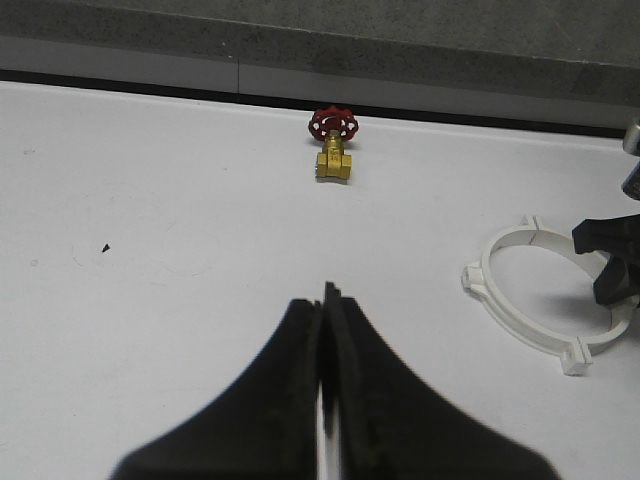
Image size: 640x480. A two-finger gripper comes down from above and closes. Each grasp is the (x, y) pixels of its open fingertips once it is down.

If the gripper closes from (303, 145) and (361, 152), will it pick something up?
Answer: Yes

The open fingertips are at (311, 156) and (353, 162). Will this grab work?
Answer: Yes

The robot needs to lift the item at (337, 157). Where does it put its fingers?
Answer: [[312, 146], [353, 152]]

